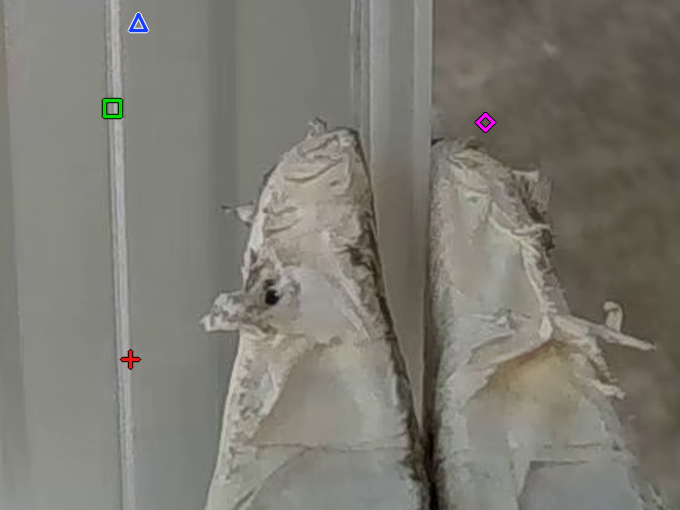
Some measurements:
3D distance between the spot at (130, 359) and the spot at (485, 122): 0.659 m
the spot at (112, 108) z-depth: 0.190 m
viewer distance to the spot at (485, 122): 0.829 m
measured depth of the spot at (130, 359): 0.202 m
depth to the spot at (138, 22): 0.185 m
